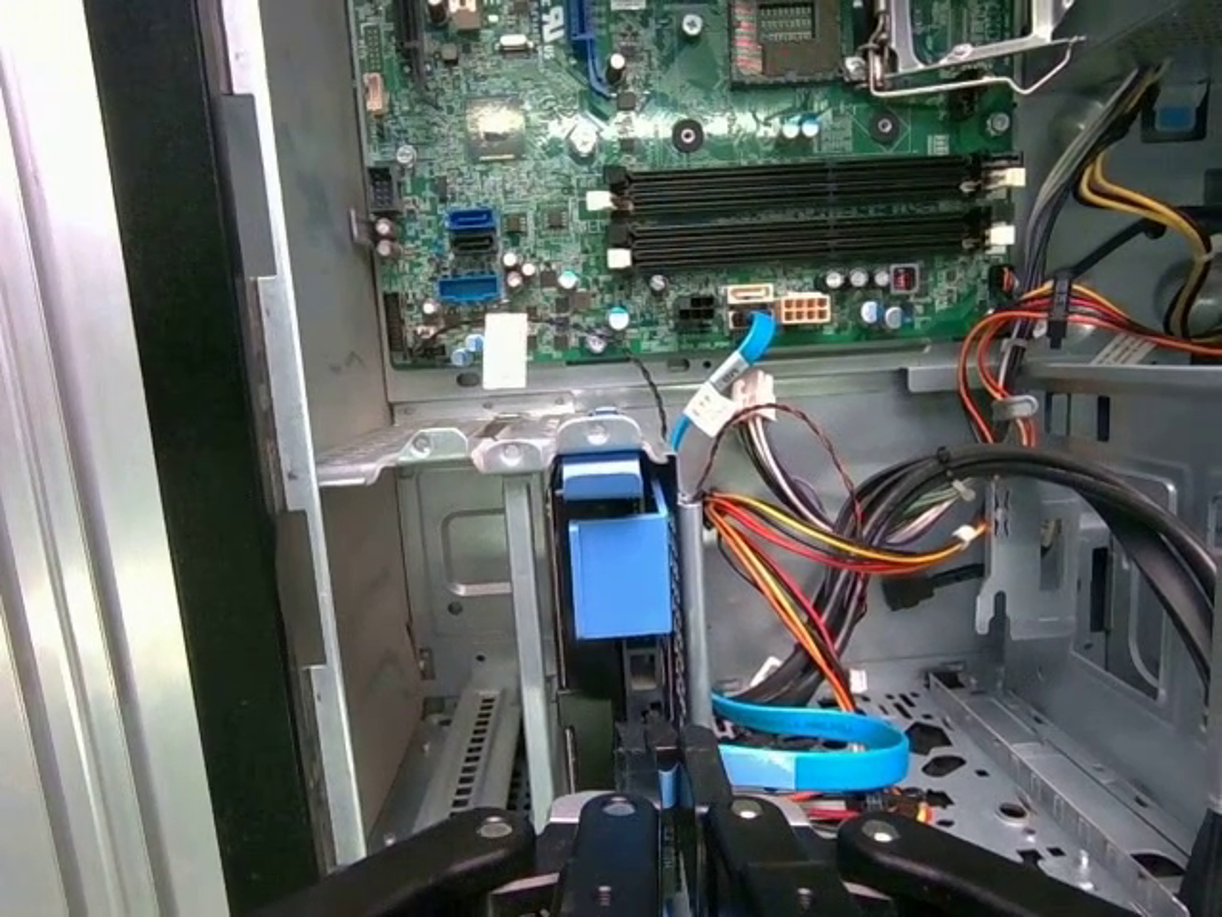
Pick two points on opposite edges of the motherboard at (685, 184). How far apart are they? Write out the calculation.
Actual size ≈ 23.5 cm
Endpoints: (369, 184), (1014, 184)
Size in pixels = 1014 - 369 = 645 px
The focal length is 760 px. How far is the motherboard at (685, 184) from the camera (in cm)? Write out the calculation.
Distance from the camera = focal length × actual size / size in pixels = 760 × 23.5 / 645 = 27.7 cm
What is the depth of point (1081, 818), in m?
0.22
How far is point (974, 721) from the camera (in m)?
0.28
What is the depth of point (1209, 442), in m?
0.21
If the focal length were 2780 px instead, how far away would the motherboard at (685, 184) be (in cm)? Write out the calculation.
Distance from the camera = focal length × actual size / size in pixels = 2780 × 23.5 / 645 = 101.3 cm
